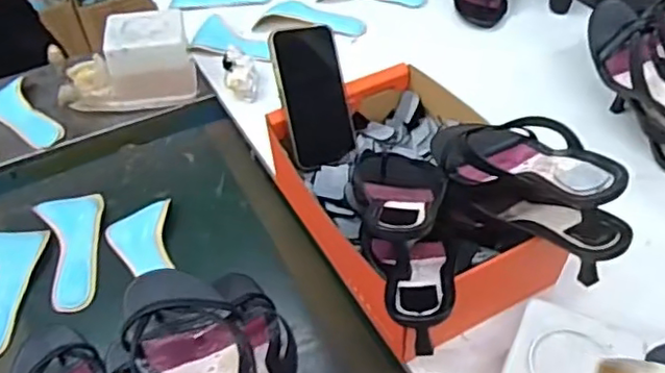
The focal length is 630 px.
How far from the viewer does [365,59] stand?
39.18 inches

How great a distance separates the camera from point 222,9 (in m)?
1.059

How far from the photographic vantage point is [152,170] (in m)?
0.877

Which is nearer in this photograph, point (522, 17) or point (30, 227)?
point (30, 227)

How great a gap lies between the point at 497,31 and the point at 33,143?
71.9 cm

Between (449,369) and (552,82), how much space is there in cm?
48.8

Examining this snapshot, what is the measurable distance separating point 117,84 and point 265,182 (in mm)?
259

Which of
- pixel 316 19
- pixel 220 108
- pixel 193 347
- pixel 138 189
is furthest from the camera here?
pixel 316 19

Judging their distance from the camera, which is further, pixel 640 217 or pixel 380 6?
pixel 380 6

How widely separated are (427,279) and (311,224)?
0.239 m

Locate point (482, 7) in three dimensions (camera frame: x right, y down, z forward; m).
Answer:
(0.243, -0.290, 1.037)

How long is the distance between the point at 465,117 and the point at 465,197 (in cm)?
13.2

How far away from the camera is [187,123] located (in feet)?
3.055

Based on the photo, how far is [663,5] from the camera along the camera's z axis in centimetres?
85.0

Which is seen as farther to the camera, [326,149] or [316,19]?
[316,19]

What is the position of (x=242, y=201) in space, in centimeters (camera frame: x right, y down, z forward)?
(-11.8, 2.0, 82.9)

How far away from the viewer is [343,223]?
664mm

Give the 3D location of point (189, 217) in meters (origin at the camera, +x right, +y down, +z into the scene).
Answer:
(-0.182, 0.039, 0.800)

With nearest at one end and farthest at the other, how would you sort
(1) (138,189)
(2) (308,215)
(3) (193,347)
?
(3) (193,347) < (2) (308,215) < (1) (138,189)

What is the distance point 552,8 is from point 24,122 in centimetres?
83.4

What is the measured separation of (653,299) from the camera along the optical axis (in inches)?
26.94

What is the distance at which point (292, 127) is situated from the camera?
715mm

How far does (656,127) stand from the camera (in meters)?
0.790
